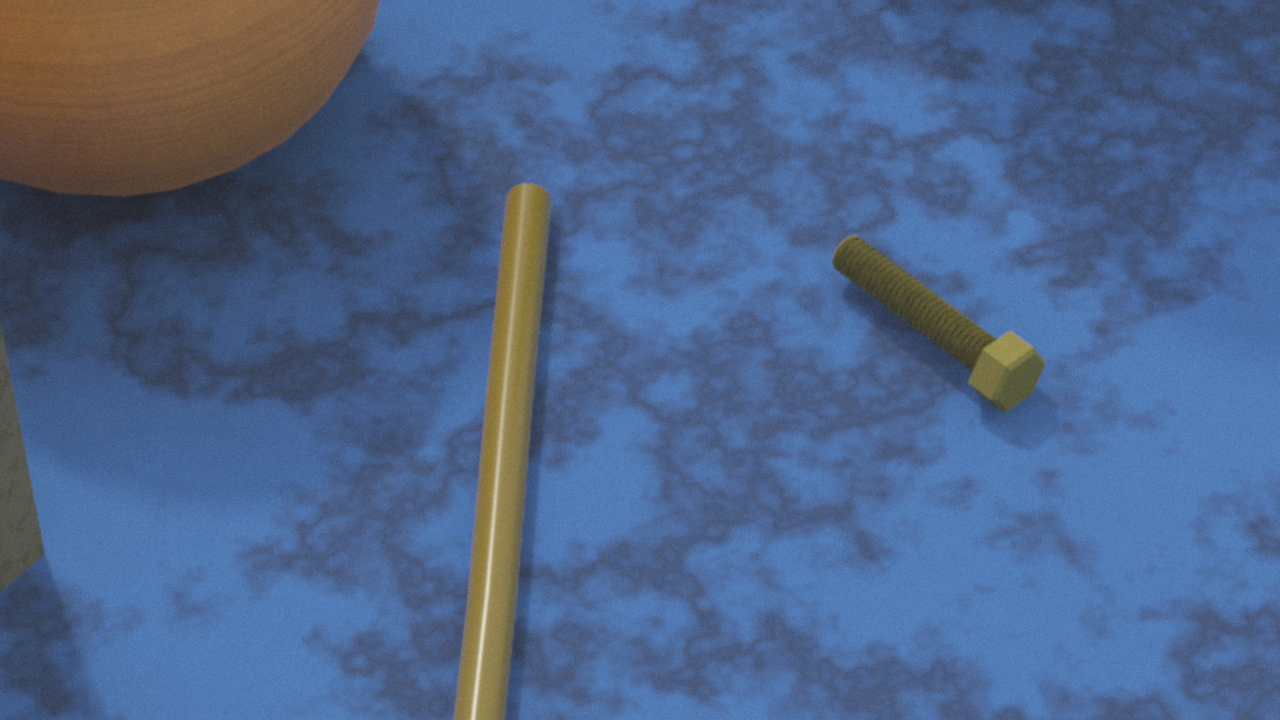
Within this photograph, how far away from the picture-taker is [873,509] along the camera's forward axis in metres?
0.573

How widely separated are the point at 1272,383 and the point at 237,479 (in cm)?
14.5

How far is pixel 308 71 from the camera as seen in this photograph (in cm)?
58.9

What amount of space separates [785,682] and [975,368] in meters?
0.058

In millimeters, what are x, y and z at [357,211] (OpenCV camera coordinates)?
(-42, -22, 616)

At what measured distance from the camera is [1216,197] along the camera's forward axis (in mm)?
613

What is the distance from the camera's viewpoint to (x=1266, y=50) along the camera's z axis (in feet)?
2.084

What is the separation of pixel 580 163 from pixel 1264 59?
0.346 feet

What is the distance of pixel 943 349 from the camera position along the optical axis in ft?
1.930

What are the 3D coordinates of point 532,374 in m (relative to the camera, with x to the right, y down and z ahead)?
(-0.015, 0.002, 0.585)

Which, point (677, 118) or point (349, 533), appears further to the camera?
point (677, 118)

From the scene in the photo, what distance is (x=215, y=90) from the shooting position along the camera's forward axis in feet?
1.902

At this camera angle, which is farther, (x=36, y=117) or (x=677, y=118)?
(x=677, y=118)

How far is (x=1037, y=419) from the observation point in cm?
58.4

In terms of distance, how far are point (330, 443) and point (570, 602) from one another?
45mm

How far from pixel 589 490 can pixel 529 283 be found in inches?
1.41

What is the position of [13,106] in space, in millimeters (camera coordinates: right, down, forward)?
(-87, -35, 578)

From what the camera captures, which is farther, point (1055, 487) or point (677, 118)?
point (677, 118)

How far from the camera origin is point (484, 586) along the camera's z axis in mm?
556

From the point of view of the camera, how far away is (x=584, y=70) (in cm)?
63.6

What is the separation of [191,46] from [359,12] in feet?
0.101
